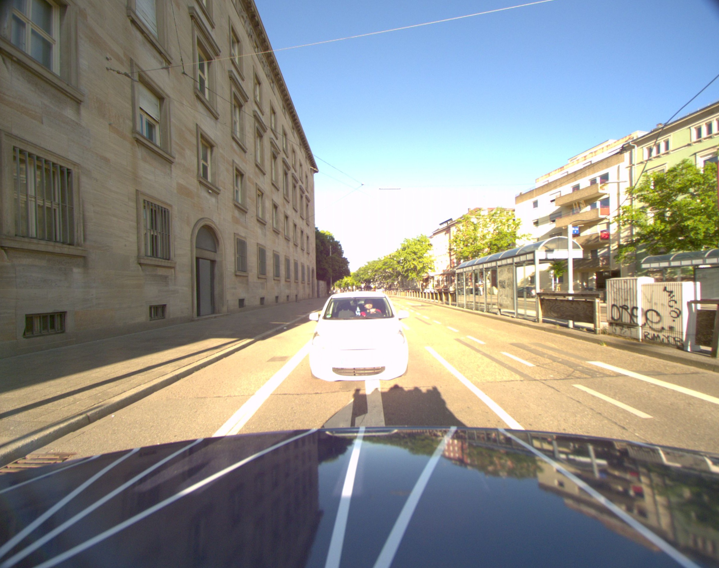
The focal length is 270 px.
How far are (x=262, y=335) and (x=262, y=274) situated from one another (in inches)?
431

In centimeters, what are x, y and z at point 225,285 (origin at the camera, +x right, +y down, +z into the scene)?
(-710, 11, 1433)

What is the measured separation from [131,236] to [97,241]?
1176mm

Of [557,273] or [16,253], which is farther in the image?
[557,273]

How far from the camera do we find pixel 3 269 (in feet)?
18.7

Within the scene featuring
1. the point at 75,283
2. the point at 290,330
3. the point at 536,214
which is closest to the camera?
the point at 75,283

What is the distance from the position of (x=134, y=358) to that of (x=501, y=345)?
9.15 metres

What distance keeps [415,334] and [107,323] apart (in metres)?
9.41

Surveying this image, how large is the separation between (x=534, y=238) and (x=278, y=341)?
137 ft

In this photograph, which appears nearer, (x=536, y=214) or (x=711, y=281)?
(x=711, y=281)

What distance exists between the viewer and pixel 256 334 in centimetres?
988

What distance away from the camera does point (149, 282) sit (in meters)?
9.47

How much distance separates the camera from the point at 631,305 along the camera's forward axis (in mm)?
6084

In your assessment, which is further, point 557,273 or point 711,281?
point 557,273

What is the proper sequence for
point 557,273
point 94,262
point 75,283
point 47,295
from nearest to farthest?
point 47,295 → point 75,283 → point 94,262 → point 557,273

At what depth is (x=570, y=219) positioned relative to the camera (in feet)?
108

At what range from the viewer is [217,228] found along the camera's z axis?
1385 cm

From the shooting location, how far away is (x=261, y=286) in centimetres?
1950

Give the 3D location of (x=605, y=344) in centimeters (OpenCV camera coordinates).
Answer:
(602, 148, 649)

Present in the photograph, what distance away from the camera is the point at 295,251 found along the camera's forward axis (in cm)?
2930

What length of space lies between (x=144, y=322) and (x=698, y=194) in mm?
34484

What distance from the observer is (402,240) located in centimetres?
6778

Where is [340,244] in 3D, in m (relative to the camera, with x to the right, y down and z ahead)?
(-4.29, -8.92, 62.08)
